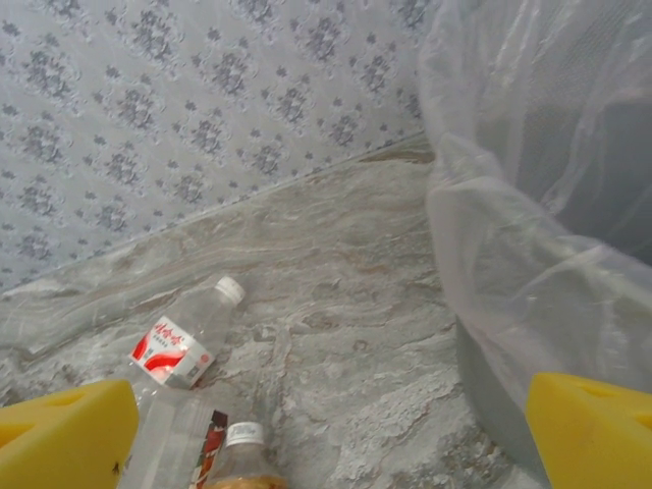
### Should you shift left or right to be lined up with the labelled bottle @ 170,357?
left

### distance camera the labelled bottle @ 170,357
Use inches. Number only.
14

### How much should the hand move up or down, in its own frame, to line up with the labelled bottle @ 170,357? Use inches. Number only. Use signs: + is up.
-7

